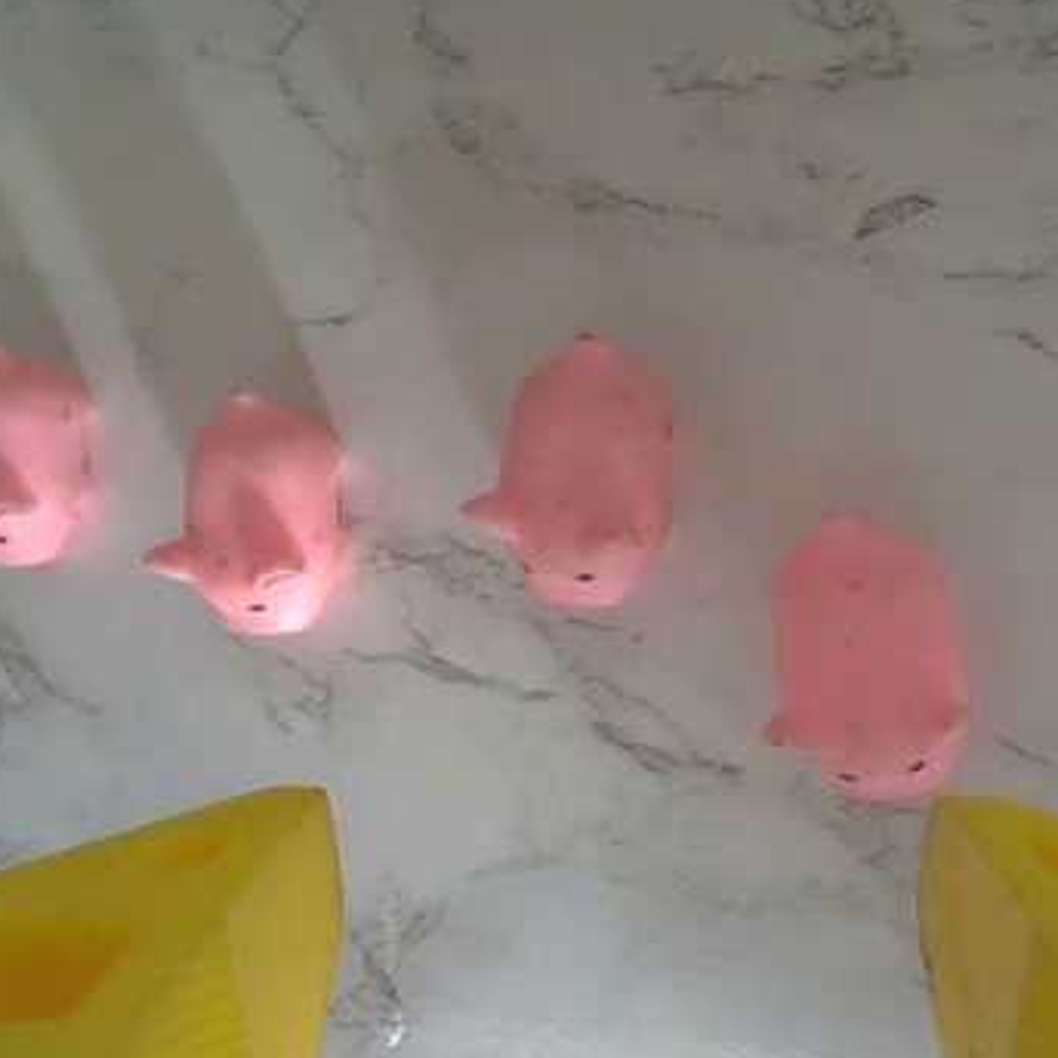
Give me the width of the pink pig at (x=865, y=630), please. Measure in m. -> 0.030m
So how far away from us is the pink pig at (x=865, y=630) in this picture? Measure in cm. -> 19.4cm
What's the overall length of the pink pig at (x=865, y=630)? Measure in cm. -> 4.4cm
